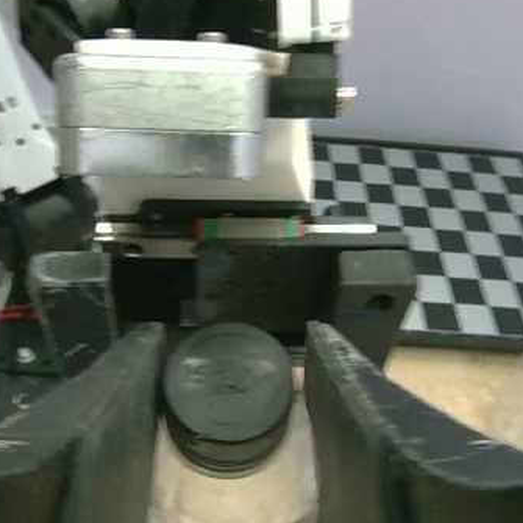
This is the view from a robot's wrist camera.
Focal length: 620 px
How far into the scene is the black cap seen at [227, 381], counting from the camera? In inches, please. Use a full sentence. From where the picture was taken, the black cap seen at [227, 381] is about 5.4in away.
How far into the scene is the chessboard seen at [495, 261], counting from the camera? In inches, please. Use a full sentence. From where the picture was taken, the chessboard seen at [495, 261] is about 26.3in away.
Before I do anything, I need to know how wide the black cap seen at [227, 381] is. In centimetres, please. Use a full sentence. Edge to edge, the black cap seen at [227, 381] spans 2.8cm.
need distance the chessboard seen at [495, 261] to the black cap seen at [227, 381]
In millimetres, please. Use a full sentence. Going straight from the chessboard seen at [495, 261] to the black cap seen at [227, 381] covers 600mm.
